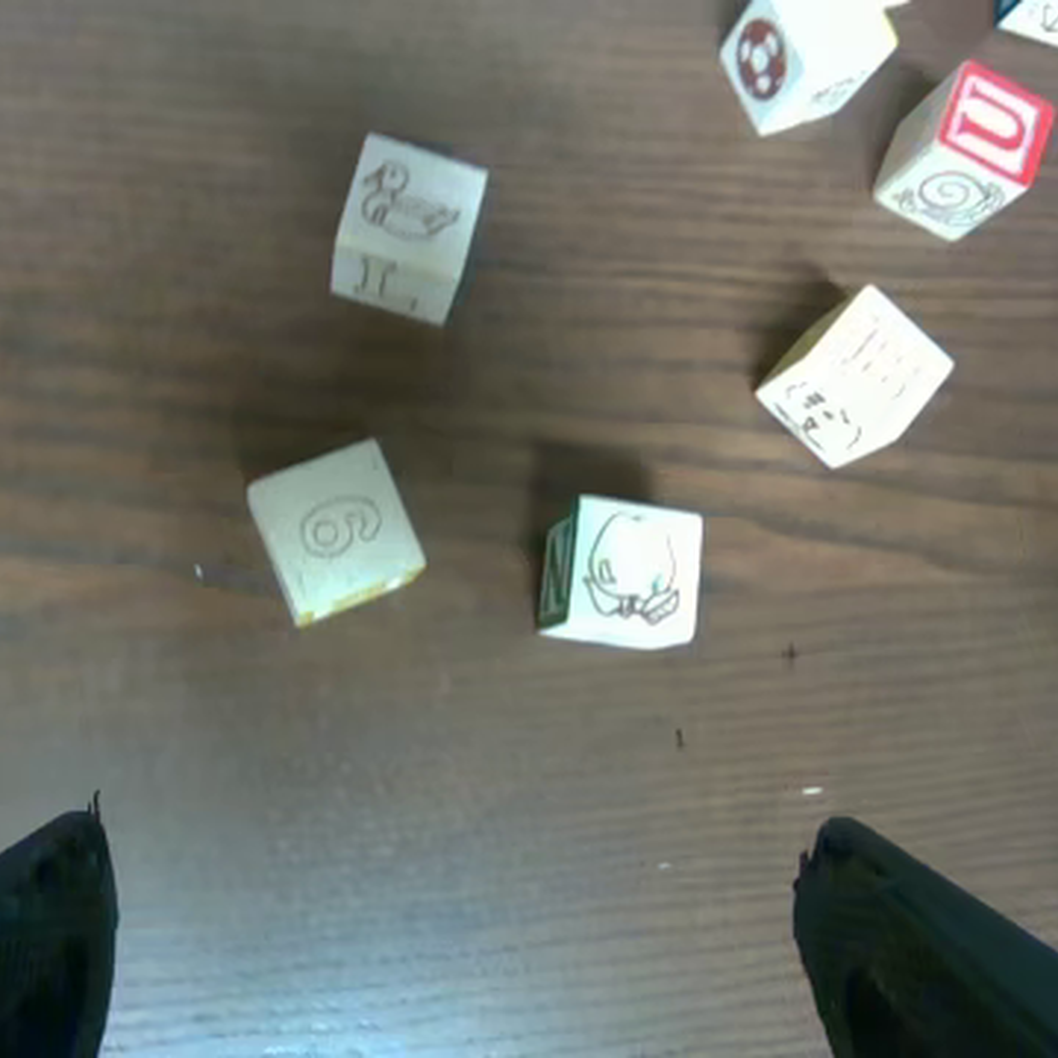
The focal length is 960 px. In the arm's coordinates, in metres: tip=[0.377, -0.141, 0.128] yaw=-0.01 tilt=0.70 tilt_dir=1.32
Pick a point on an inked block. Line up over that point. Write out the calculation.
Inked block: pixel (618, 601)
Where the gripper would land: (342, 795)
Gap right in the picture ≈ 0.059 m
Gap up in the picture ≈ 0.044 m
Picture right, in the arm's axes = (cos(yaw), sin(yaw)) = (cos(-0.01), sin(-0.01)) = (1.000, -0.010)
Picture up, in the arm's axes = (-sin(yaw), cos(yaw)) = (0.010, 1.000)
Move = gap right × picture right + gap up × picture up = 0.059 × (1.000, -0.010) + 0.044 × (0.010, 1.000) = (0.059, 0.043) m
Target = tip + move = (0.377, -0.141) + (0.059, 0.043) = (0.436, -0.098) m
Distance to move = √(0.059² + 0.043²) = 0.073 m
Already lined up (within 0.02 m)? 0.073 ≥ 0.02, so no
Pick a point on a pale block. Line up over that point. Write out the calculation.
Pale block: pixel (971, 136)
Where the gripper would land: (342, 795)
Gap right in the picture ≈ 0.161 m
Gap up in the picture ≈ 0.174 m
Picture right, in the arm's axes = (cos(yaw), sin(yaw)) = (cos(-0.01), sin(-0.01)) = (1.000, -0.010)
Picture up, in the arm's axes = (-sin(yaw), cos(yaw)) = (0.010, 1.000)
Move = gap right × picture right + gap up × picture up = 0.161 × (1.000, -0.010) + 0.174 × (0.010, 1.000) = (0.163, 0.172) m
Target = tip + move = (0.377, -0.141) + (0.163, 0.172) = (0.540, 0.031) m
Distance to move = √(0.163² + 0.172²) = 0.237 m
Already lined up (within 0.02 m)? 0.237 ≥ 0.02, so no
